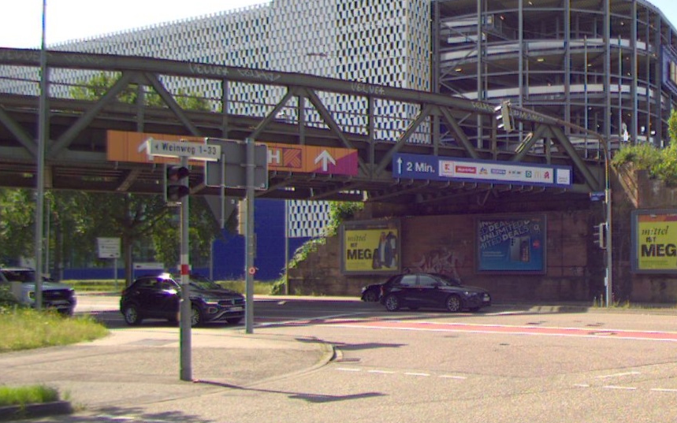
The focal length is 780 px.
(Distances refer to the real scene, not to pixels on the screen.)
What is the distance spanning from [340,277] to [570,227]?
13731mm

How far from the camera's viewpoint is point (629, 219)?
34060 millimetres

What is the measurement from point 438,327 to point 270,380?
882 cm

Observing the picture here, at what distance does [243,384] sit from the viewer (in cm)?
1106

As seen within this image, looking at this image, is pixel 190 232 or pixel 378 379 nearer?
pixel 378 379

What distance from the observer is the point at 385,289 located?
29474mm

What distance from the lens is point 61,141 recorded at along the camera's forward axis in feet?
96.0

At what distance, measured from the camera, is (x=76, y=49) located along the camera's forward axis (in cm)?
2948

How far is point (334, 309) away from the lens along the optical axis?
27.0 m

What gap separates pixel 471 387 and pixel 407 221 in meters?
31.8

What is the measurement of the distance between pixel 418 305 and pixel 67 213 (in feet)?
153

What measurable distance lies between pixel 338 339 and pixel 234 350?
10.5 ft

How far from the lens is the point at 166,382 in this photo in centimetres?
1146

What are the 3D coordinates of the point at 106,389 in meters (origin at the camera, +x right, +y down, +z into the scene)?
(-2.95, 2.25, 10.89)

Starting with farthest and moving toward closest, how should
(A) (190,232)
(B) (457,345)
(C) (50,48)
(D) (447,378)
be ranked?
(A) (190,232)
(C) (50,48)
(B) (457,345)
(D) (447,378)

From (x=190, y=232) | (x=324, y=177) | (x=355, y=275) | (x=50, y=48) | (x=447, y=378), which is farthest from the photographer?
(x=190, y=232)

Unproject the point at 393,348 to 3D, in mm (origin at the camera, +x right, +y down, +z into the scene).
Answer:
(1100, 2626, 15451)

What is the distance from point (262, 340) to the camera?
16051mm

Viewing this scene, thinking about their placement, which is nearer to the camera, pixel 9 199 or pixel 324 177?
pixel 324 177

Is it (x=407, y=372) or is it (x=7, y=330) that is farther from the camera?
(x=7, y=330)

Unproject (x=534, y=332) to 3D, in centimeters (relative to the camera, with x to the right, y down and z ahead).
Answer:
(455, 271, 1759)

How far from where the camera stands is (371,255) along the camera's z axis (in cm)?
4254

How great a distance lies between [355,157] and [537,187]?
11.1 metres
